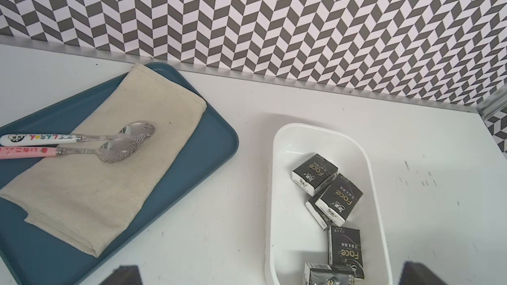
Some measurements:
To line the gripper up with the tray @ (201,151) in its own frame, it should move 7 cm left and 17 cm down.
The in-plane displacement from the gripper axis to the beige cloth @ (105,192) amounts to 19 cm left and 17 cm down.
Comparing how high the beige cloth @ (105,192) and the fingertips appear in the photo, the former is higher.
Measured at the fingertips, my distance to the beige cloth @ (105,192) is 34 cm.
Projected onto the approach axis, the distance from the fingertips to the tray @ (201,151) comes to 31 cm.
